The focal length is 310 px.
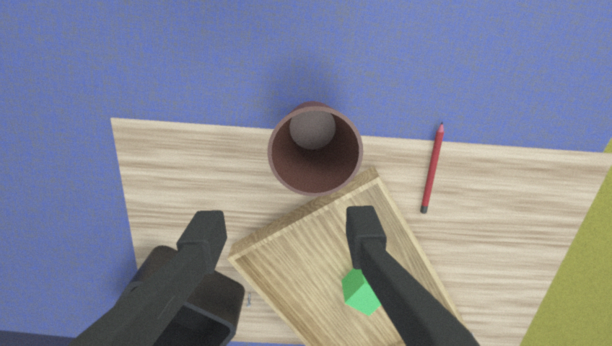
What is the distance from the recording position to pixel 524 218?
341 millimetres

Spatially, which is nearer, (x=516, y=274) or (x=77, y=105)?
(x=77, y=105)

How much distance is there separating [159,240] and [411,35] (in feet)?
1.089

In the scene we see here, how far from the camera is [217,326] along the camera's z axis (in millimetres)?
384

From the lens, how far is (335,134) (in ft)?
0.962

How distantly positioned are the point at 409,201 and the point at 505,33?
0.176 metres

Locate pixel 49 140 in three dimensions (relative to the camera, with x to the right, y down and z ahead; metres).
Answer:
(-0.252, -0.032, 0.303)

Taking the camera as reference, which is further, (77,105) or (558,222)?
(558,222)

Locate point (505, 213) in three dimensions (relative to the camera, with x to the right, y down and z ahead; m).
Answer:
(0.219, 0.045, 0.339)

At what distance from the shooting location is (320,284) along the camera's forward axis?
0.373 m

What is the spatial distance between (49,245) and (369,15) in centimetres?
41.8

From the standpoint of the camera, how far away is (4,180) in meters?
0.320

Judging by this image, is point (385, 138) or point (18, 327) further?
point (18, 327)

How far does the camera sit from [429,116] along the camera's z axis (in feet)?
0.974

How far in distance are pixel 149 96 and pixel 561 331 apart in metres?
1.971

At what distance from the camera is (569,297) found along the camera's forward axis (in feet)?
4.510

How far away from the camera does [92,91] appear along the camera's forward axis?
285 millimetres
